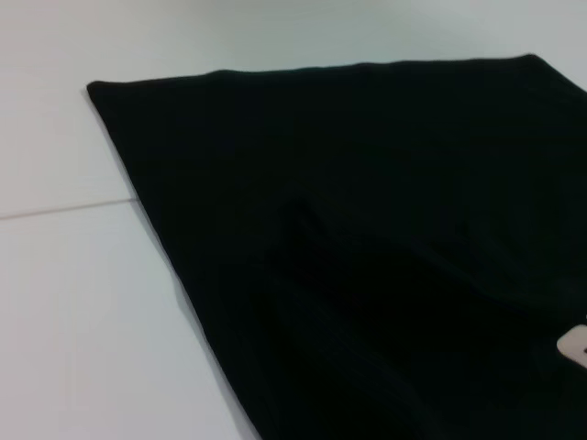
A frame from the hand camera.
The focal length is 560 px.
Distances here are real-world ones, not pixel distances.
Operator: Estimate the distance that separates point (17, 350) and point (72, 102).
Robot: 0.234 meters
Operator: So how far away from us is point (362, 174) in this picture?
Robot: 0.423 meters
Operator: How far is point (150, 353) from where the picture was taken?
Robot: 0.268 meters
Operator: how far past point (58, 398) is point (363, 171), depth-wise
Robot: 0.184 meters
Operator: How distant is point (145, 159) from point (362, 174)?
Robot: 0.159 meters
Operator: If I'm looking through this camera, how far away is point (72, 102)?
Robot: 0.432 meters
